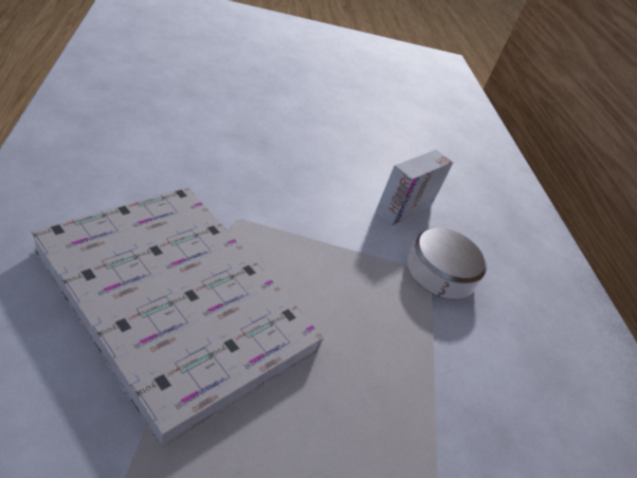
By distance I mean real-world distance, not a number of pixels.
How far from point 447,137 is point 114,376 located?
2.064 feet

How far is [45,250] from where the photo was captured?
1.493 feet

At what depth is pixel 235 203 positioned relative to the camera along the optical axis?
59.7 cm

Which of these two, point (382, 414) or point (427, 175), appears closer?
point (382, 414)

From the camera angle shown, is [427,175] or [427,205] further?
[427,205]

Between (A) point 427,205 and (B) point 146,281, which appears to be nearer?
(B) point 146,281

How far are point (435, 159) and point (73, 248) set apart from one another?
1.341ft

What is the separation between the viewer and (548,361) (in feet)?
1.75

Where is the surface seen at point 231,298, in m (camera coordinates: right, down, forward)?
(-0.077, 0.053, 0.465)

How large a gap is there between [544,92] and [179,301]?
82.7 cm

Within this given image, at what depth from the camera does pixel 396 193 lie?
61.1 centimetres

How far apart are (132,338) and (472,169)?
1.849ft

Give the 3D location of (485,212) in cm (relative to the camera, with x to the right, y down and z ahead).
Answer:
(23.2, -3.6, 70.7)

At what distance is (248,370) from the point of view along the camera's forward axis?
41.7 cm

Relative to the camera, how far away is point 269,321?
1.499 ft

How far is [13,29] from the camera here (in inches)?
78.89

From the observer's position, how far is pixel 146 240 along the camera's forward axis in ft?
1.61
